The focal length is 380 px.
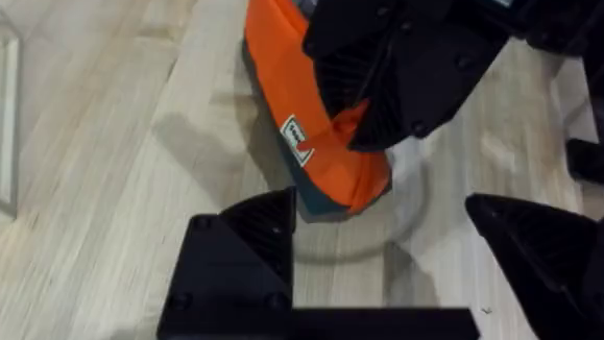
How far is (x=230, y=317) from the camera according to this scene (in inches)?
4.05

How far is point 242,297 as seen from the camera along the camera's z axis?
0.370 feet

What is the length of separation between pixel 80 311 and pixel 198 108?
0.192 meters

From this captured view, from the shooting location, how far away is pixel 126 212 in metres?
0.306

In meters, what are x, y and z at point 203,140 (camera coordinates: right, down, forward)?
(-0.089, -0.027, 0.344)

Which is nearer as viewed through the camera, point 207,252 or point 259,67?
point 207,252

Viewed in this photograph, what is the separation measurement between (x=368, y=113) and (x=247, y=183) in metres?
0.151

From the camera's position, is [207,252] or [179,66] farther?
[179,66]

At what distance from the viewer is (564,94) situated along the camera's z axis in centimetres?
43.3

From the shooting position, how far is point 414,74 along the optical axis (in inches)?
7.02

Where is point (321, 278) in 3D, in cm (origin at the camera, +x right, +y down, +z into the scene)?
(1.6, 8.8, 30.5)

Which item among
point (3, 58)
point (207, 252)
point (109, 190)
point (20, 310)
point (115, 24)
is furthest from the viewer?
point (115, 24)

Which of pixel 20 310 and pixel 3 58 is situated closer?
pixel 20 310

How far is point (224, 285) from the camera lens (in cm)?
11.8

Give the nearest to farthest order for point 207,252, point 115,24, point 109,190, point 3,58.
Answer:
1. point 207,252
2. point 109,190
3. point 3,58
4. point 115,24

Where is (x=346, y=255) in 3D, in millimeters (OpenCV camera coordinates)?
(37, 71, 317)

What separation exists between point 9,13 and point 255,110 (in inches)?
10.33

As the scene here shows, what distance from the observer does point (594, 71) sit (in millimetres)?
443

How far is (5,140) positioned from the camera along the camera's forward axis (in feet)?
1.009

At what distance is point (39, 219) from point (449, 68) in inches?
12.20

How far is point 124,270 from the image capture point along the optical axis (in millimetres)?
287

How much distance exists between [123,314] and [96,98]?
195 millimetres

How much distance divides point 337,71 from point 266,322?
6.02 inches
